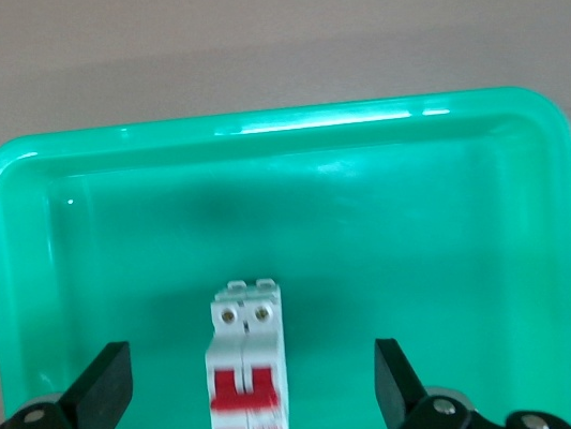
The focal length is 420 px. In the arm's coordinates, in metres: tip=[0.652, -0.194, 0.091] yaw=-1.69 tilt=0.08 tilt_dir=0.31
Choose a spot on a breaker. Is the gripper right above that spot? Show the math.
Breaker: pixel (245, 355)
Spot straight below the gripper: (262, 303)
Gap right in the image ~ -0.008 m
Gap up in the image ~ -0.019 m
Image right, in the arm's axes = (cos(yaw), sin(yaw)) = (cos(-1.69), sin(-1.69)) = (-0.119, -0.993)
Image up, in the arm's axes = (-sin(yaw), cos(yaw)) = (0.993, -0.119)
Move = gap right * image right + gap up * image up = -0.008 * (-0.119, -0.993) + (-0.019) * (0.993, -0.119) = (-0.018, 0.010) m
New position = tip + move = (0.652, -0.194) + (-0.018, 0.010) = (0.634, -0.184) m
Length of the move = sqrt((-0.018)**2 + 0.010**2) = 0.021 m
Lined up (within 0.02 m)? 0.021 >= 0.02, so no
